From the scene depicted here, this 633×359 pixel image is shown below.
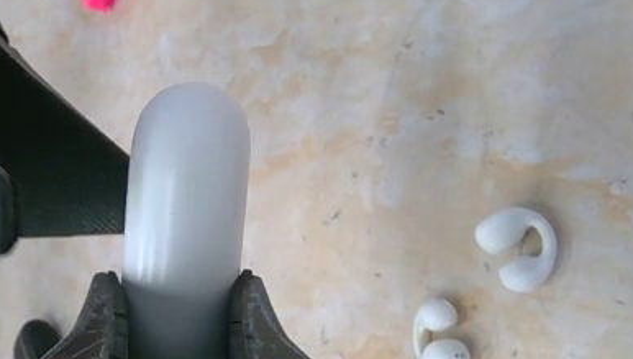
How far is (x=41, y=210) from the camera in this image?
0.633 ft

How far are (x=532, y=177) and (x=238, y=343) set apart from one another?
6.74 inches

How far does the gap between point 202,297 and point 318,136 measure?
0.647 feet

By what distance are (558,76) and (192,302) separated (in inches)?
6.59

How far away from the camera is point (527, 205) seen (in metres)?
0.253

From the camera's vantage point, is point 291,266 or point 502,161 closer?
point 502,161

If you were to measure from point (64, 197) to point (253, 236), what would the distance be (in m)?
0.161

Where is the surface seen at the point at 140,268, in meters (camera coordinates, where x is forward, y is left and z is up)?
(0.130, 0.033, -0.017)

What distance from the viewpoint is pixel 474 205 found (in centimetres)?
26.7

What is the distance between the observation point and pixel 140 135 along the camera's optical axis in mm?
135

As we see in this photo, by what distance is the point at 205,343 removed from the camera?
13.2 cm

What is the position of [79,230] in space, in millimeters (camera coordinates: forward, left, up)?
(193, 67, -14)

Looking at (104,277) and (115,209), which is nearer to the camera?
(104,277)

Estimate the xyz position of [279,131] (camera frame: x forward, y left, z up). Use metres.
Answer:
(0.340, 0.019, 0.022)

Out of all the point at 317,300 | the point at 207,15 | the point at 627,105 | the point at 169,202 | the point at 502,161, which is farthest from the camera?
the point at 207,15

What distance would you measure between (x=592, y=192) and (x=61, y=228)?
0.542 ft

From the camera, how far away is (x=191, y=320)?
130 millimetres

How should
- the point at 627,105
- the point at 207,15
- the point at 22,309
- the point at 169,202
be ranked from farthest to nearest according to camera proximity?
the point at 22,309 → the point at 207,15 → the point at 627,105 → the point at 169,202

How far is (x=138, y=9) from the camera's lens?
43.6cm

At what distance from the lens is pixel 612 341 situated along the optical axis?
0.231 meters

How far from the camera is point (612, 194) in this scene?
23.5 centimetres

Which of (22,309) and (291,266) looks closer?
(291,266)

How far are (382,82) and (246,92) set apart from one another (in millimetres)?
86
